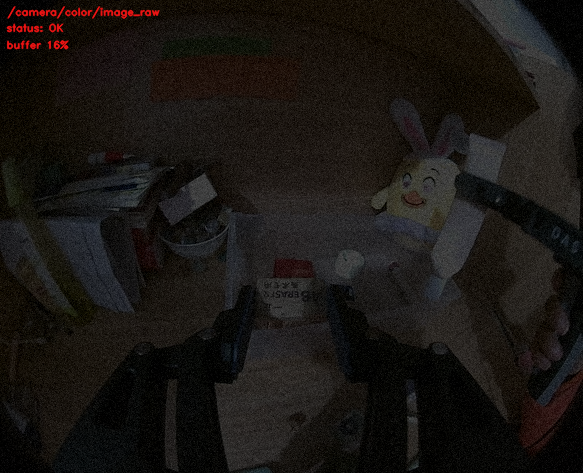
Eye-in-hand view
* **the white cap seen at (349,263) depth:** 30.3 cm.
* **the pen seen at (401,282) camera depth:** 29.8 cm.
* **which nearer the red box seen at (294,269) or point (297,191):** The red box seen at (294,269).
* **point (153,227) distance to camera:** 25.3 cm.
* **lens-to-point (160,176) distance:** 22.6 cm.
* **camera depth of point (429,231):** 29.5 cm.
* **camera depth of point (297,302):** 12.0 cm.
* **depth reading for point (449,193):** 29.0 cm.
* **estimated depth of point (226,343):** 7.3 cm.
